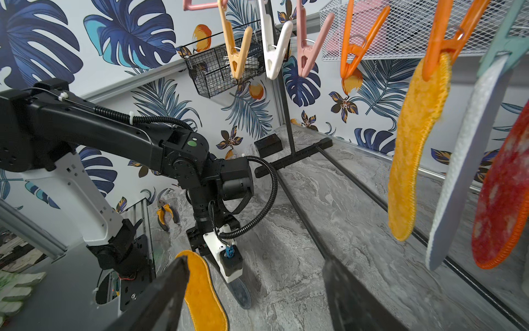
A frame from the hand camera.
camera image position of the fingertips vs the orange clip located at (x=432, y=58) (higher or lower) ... Lower.
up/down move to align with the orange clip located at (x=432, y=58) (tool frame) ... Up by 9.1 centimetres.
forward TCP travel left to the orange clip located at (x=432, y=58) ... 10.3 centimetres.
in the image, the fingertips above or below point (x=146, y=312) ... Above.
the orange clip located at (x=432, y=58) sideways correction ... Right by 13.8 centimetres.
